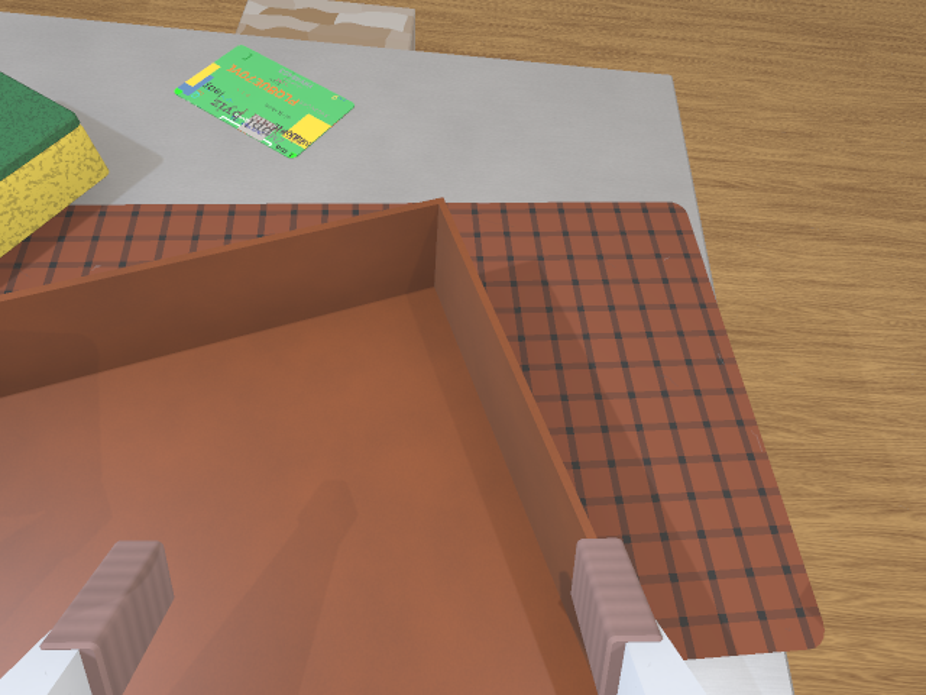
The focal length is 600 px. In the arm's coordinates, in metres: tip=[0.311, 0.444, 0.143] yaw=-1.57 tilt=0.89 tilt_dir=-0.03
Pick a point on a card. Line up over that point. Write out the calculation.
Card: at (265, 100)
Spot straight below the gripper: (394, 626)
Error right in the image ≈ -0.082 m
Error up in the image ≈ 0.266 m
Image right, in the arm's axes = (cos(yaw), sin(yaw)) = (cos(-1.57), sin(-1.57)) = (0.001, -1.000)
Image up, in the arm's axes = (-sin(yaw), cos(yaw)) = (1.000, 0.001)
Move = error right × image right + error up × image up = -0.082 × (0.001, -1.000) + 0.266 × (1.000, 0.001) = (0.266, 0.082) m
New position = tip + move = (0.311, 0.444) + (0.266, 0.082) = (0.577, 0.526) m
Length of the move = √(0.266² + 0.082²) = 0.278 m
Already lined up (within 0.02 m)? 0.278 ≥ 0.02, so no
